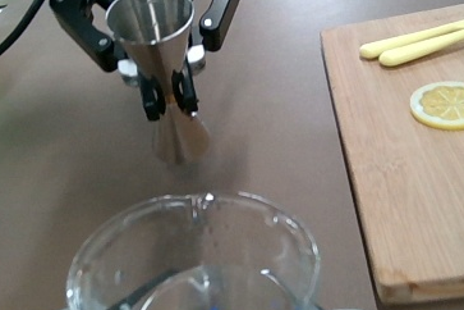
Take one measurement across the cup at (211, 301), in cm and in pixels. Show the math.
Physical size ≈ 6.6 cm
Edge pixels: (68, 301), (312, 301)
Apparent size = 312 - 68 = 244 px
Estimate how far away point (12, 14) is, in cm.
93.6
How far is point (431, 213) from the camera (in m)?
0.278
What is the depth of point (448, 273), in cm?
24.3
